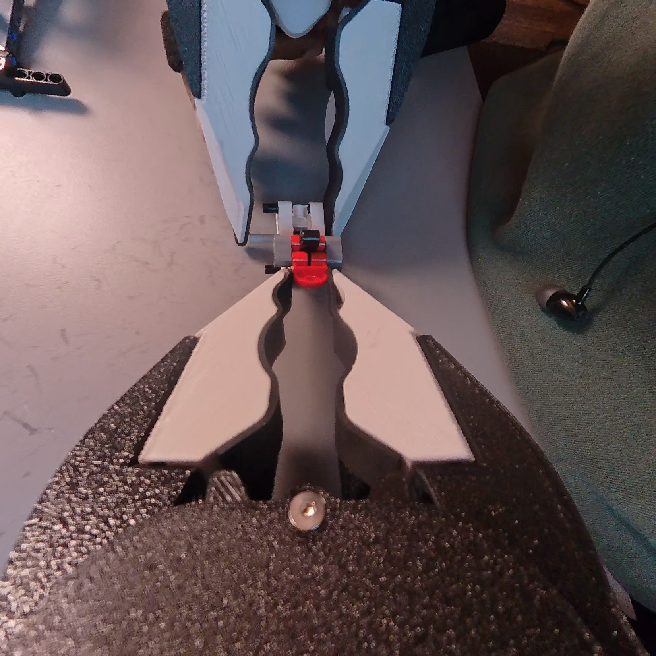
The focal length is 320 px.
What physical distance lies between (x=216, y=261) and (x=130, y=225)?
4.7cm

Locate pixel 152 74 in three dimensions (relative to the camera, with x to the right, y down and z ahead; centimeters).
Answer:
(-10.9, -15.7, 18.3)

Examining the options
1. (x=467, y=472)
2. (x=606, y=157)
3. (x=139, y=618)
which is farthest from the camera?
(x=606, y=157)

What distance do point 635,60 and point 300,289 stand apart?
0.167m

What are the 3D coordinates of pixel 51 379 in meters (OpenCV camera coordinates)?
(-0.118, 0.021, 0.134)

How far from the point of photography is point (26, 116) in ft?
0.523

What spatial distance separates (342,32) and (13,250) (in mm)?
174

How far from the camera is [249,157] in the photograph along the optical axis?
0.439 feet

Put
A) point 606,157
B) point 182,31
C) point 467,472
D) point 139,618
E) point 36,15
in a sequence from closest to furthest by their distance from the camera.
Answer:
point 139,618 → point 467,472 → point 182,31 → point 606,157 → point 36,15

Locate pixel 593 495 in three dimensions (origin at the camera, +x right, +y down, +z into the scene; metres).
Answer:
(0.118, 0.074, 0.154)

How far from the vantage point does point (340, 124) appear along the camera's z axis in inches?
5.42

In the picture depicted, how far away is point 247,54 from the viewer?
0.114m

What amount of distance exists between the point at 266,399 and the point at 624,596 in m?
0.208

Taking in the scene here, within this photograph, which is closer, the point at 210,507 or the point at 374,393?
the point at 210,507

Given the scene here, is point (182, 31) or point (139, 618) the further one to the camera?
point (182, 31)

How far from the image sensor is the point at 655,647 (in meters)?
0.151

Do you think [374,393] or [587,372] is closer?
[374,393]

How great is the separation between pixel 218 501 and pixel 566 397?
0.536ft

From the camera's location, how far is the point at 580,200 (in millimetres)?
143

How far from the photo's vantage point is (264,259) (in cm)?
17.0

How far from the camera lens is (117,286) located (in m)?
0.149

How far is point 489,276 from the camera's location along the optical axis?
187 mm

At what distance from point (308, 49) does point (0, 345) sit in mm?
207
